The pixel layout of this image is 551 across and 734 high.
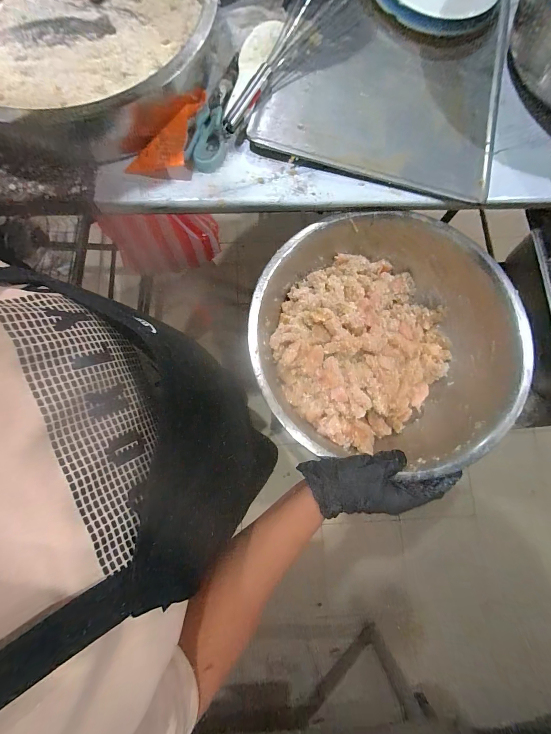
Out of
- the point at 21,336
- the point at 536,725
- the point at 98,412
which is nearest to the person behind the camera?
the point at 21,336

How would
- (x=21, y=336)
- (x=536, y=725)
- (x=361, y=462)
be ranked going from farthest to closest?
(x=536, y=725), (x=361, y=462), (x=21, y=336)

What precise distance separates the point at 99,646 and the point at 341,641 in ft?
4.12

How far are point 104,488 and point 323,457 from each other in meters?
0.24

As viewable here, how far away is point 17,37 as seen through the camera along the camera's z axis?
1.437ft

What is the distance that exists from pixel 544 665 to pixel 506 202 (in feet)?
4.72

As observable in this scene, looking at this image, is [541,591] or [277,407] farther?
[541,591]

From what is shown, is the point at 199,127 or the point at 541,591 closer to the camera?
the point at 199,127

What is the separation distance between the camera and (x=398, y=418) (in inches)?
17.33

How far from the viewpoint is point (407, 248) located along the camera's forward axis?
456mm

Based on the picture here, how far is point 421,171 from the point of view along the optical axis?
1.354 ft

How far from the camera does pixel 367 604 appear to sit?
3.502 feet

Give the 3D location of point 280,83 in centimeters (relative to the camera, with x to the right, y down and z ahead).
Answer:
(0.7, -39.2, 41.4)

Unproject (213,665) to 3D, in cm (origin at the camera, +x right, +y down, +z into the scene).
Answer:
(-5.2, 24.9, 25.6)

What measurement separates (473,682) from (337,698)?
0.47m

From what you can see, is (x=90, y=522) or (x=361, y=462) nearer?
(x=90, y=522)

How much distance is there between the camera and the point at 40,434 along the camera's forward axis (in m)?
0.15

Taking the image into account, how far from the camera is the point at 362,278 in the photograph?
1.437 ft

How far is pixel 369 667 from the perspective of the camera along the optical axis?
1027 mm

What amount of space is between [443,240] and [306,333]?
0.24m

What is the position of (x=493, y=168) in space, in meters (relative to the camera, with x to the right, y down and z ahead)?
(0.302, -0.276, 0.415)

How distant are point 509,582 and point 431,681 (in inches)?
17.89

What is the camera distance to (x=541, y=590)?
111.2 cm
